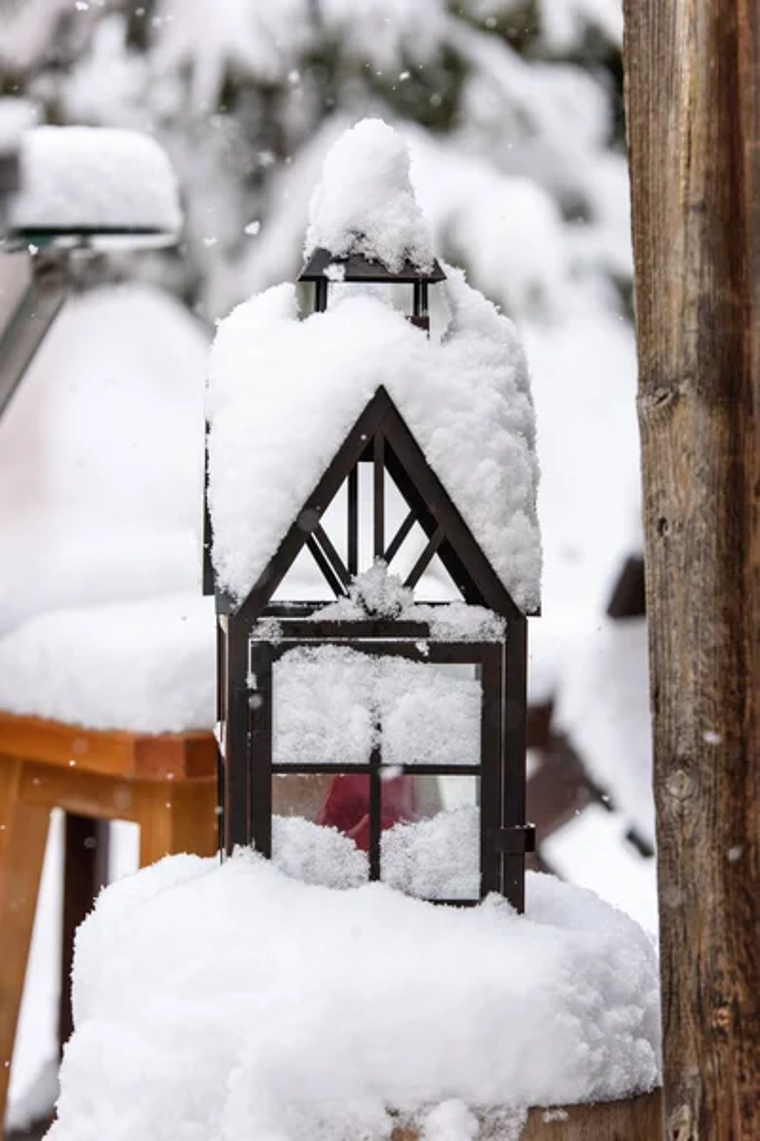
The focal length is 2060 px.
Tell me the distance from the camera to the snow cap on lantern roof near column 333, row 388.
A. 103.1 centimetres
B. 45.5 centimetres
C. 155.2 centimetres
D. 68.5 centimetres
A. 103.1 centimetres
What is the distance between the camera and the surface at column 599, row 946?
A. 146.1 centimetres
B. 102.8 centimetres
B. 102.8 centimetres
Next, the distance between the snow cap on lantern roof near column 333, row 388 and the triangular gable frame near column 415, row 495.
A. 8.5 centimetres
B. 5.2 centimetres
A. 8.5 centimetres
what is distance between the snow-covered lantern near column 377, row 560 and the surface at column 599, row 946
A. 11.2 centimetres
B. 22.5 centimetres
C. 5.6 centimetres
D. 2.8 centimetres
B. 22.5 centimetres
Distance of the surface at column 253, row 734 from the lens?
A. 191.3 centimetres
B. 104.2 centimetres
B. 104.2 centimetres
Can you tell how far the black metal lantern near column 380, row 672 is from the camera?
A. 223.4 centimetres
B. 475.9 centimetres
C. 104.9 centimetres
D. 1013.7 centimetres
C. 104.9 centimetres
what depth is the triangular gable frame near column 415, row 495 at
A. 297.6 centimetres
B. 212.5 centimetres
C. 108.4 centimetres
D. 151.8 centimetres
C. 108.4 centimetres
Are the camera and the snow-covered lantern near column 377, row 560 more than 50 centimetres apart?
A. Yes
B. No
A. Yes
